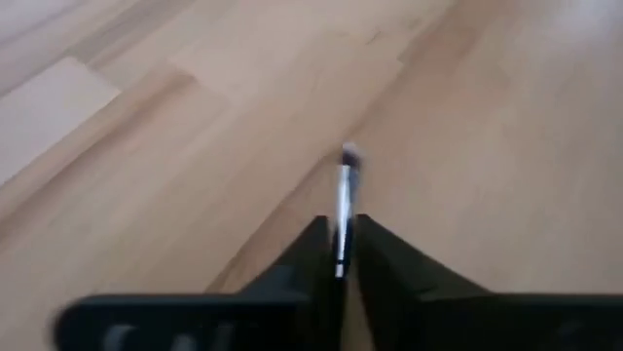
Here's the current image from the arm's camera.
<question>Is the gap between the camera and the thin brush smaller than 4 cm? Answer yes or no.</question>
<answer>no</answer>
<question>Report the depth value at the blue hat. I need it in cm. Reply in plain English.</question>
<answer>I'd need a view that shows the blue hat, and this one doesn't.</answer>
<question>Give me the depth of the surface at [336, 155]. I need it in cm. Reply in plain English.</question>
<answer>About 10.2 cm from the camera.</answer>
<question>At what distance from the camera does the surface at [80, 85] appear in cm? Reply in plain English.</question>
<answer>Looks like 11.9 cm.</answer>
